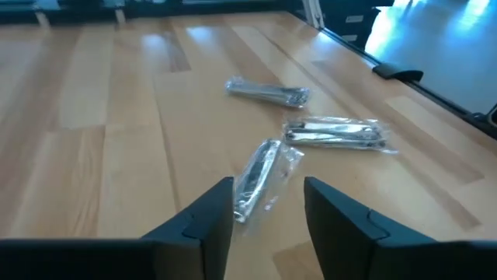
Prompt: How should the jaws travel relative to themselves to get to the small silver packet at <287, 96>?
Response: That's 2.5 cm right, 1.4 cm up and 14.6 cm forward.

